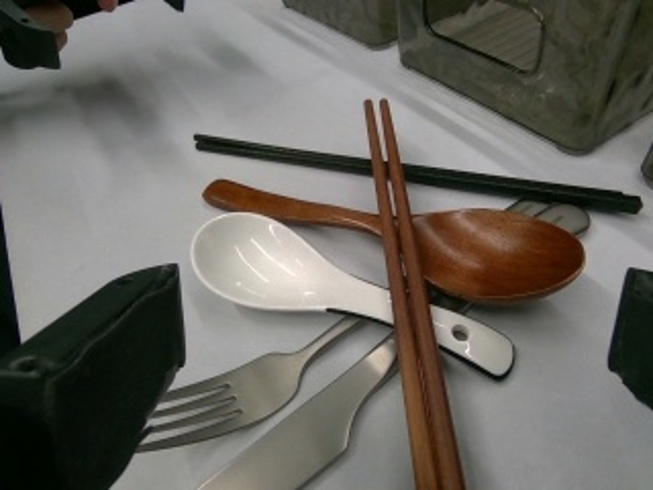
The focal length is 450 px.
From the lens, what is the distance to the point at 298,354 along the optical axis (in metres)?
0.169

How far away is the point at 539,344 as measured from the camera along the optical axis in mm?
157

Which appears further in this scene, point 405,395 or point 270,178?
point 270,178

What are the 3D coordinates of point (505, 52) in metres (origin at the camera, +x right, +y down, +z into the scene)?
(0.120, -0.129, 0.289)

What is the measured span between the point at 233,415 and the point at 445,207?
129 mm

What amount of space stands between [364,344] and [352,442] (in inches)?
1.41

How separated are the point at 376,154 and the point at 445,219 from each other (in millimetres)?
47

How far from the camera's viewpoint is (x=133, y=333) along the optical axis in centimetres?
7.3

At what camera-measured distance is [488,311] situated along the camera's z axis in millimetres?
169

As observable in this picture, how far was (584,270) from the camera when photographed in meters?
0.172

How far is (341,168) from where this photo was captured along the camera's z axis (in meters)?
0.238

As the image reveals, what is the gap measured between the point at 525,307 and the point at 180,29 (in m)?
0.401

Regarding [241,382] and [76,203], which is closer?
[241,382]

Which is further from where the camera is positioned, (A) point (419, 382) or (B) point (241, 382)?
(B) point (241, 382)

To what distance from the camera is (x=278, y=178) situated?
24.7cm

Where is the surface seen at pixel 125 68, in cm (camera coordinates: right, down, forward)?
(-17.0, -15.0, 38.4)

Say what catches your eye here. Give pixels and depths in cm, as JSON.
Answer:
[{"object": "steel table knife", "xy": [307, 437], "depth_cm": 14.7}, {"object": "white ceramic soup spoon", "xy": [266, 268], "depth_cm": 18.8}, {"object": "steel fork", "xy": [256, 393], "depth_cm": 16.2}, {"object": "brown wooden spoon", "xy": [490, 250], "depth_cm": 16.3}]

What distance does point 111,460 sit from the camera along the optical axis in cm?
6.9
